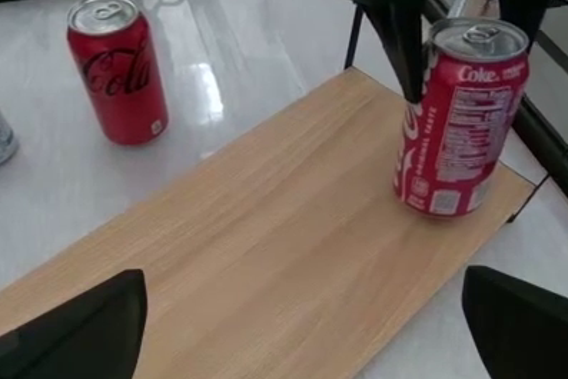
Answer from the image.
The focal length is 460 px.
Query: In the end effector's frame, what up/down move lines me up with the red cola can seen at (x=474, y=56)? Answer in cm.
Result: Up by 5.1 centimeters.
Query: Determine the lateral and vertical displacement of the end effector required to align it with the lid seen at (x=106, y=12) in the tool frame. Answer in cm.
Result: Left by 13.0 centimeters; up by 8.2 centimeters.
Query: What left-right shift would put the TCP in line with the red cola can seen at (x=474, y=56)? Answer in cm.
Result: Right by 11.2 centimeters.
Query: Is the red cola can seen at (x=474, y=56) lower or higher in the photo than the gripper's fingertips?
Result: Higher.
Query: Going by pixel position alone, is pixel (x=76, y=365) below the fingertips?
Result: Yes.
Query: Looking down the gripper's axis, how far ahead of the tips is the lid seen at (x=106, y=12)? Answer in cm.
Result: 29.8 centimeters.
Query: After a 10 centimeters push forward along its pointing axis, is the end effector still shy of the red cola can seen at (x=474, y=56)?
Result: Yes.
